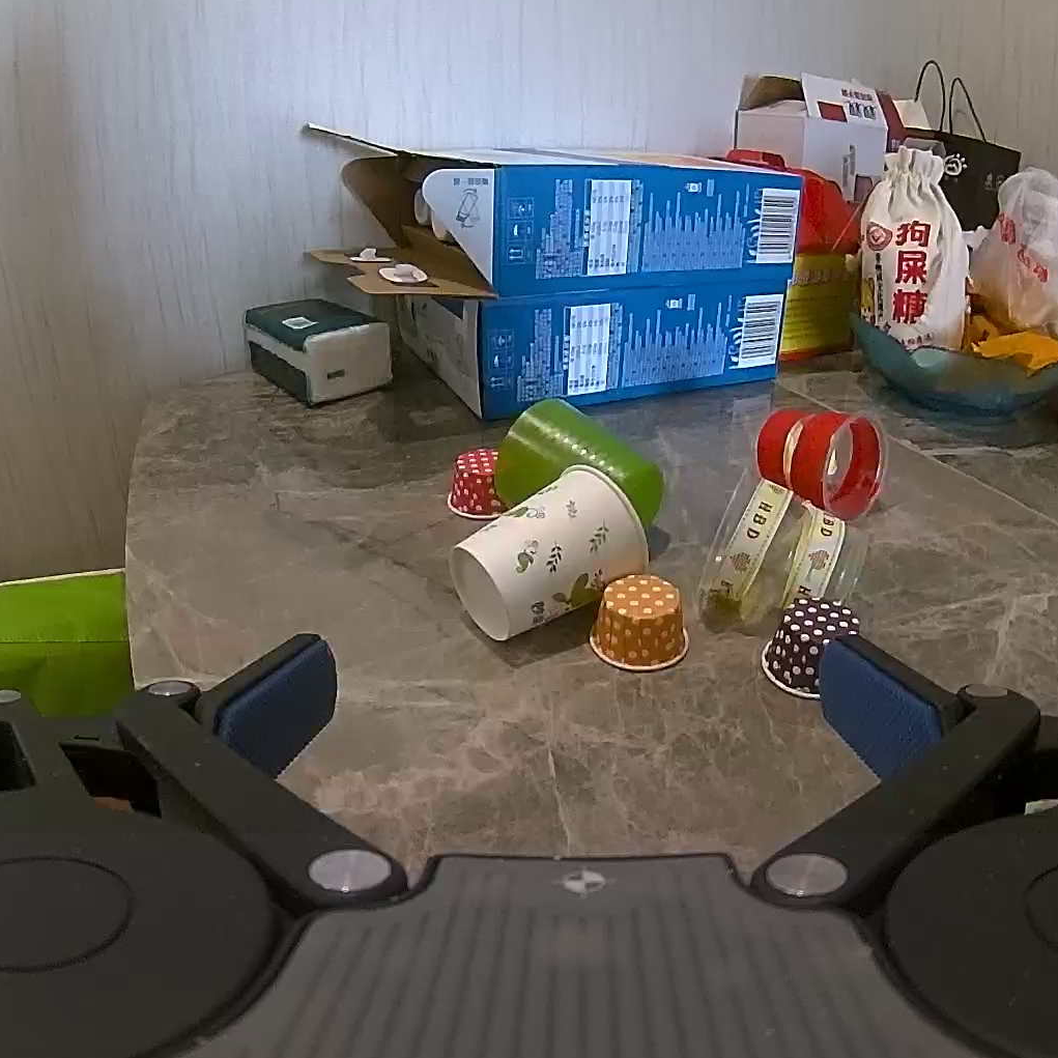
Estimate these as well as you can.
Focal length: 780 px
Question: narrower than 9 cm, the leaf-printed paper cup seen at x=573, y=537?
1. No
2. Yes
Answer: 2

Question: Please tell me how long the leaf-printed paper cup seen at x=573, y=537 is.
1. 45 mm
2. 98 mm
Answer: 2

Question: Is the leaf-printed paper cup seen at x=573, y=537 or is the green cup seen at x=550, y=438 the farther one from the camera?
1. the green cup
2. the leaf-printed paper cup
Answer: 1

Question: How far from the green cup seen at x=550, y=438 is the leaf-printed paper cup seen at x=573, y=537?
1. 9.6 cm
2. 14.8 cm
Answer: 1

